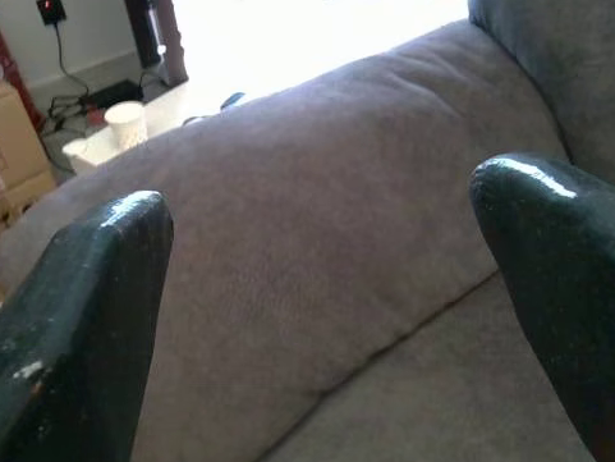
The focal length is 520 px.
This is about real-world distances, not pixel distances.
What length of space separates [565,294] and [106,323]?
6.5 cm

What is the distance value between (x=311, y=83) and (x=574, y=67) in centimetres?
25.5

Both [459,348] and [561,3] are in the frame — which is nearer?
[459,348]

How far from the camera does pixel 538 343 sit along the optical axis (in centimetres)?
8.8

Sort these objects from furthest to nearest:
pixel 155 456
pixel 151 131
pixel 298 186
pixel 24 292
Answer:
pixel 151 131, pixel 298 186, pixel 155 456, pixel 24 292

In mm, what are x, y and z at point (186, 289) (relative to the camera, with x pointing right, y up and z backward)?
(-84, -41, -355)

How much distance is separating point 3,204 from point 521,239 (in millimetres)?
1098

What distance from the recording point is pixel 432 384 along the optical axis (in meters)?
0.41

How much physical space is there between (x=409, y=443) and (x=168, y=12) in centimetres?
88.9

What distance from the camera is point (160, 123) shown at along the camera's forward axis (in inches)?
35.46

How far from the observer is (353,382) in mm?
413

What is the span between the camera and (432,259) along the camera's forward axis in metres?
0.44

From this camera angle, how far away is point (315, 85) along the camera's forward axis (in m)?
0.52

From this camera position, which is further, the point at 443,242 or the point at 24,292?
the point at 443,242

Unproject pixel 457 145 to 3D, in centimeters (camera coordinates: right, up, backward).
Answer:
(13.7, 7.9, -48.4)

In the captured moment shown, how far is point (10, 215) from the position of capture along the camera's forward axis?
1002 mm

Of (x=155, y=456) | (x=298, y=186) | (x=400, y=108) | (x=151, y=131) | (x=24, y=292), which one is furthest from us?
(x=151, y=131)

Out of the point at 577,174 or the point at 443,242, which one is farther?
the point at 443,242

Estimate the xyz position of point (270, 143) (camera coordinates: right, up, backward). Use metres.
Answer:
(-0.032, 0.074, -0.436)

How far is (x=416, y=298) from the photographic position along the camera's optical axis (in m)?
0.44

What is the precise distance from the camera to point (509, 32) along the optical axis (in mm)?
564

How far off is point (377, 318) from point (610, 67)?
0.32m
